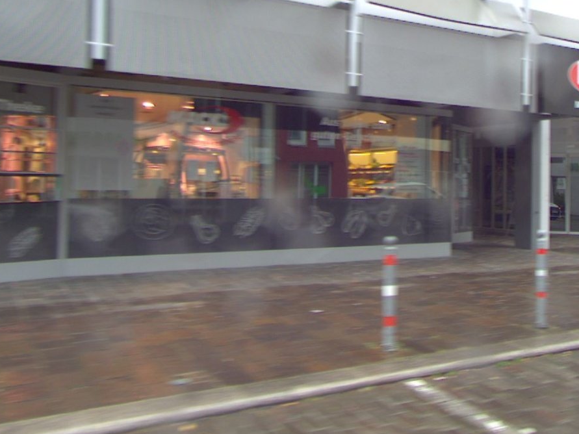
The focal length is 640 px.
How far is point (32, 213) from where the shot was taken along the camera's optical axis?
8571 mm

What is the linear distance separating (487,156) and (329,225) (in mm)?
12076

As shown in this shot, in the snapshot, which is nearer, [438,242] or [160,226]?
[160,226]

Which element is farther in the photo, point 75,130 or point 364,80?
point 75,130

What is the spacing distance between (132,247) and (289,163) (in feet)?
9.00

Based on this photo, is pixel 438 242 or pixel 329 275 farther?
pixel 438 242

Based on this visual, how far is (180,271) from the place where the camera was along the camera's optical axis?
30.3ft

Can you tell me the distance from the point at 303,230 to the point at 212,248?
150 centimetres

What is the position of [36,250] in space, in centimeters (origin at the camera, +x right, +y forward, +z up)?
(-322, 862, -40)

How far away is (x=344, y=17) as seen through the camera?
7846mm

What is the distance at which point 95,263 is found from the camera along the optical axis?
900 cm

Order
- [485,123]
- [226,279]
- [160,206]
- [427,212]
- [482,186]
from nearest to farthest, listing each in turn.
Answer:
[226,279]
[160,206]
[427,212]
[485,123]
[482,186]

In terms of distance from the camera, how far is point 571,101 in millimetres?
9370

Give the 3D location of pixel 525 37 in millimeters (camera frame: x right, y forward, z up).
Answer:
(3793, 9836, 2772)

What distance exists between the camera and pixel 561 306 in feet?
57.2

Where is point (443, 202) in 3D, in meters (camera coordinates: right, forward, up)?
(2.84, 11.55, 0.25)

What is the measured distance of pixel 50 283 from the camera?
8.36 meters

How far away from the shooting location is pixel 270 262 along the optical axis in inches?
390

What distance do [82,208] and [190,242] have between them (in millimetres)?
1550

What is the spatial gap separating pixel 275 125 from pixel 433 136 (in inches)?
147

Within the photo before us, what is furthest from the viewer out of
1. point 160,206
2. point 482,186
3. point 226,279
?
point 482,186

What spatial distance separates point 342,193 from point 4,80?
5.41 m

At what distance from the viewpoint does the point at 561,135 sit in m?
17.3
